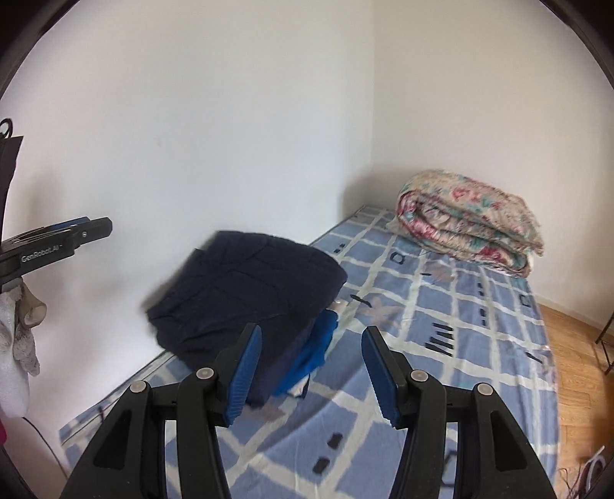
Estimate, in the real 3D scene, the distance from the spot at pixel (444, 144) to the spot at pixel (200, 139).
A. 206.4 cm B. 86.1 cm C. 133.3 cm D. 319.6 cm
C
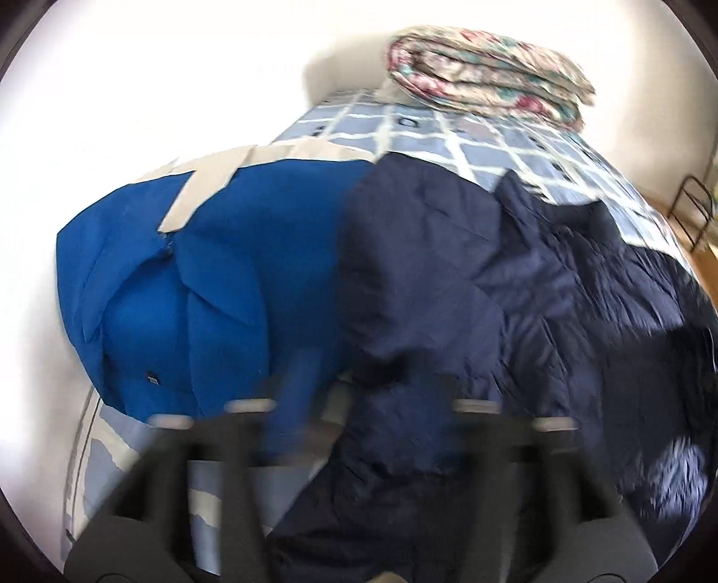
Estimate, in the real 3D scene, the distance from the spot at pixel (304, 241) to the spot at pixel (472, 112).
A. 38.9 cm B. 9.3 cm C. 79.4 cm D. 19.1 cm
C
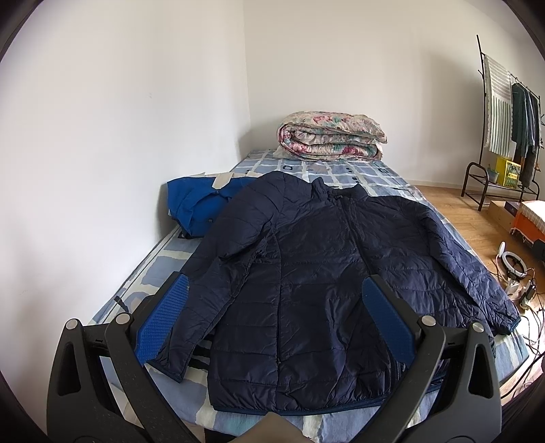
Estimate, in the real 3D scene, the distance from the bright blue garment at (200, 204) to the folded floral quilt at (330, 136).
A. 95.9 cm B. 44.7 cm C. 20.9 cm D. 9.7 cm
A
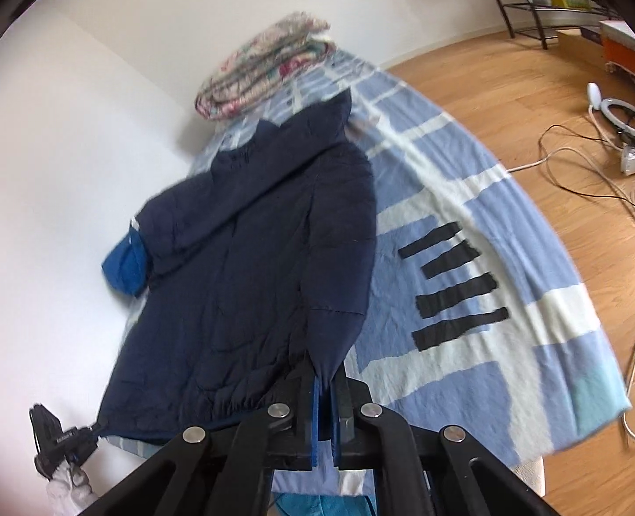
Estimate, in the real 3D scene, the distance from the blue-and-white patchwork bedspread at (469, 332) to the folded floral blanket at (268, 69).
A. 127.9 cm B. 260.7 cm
A
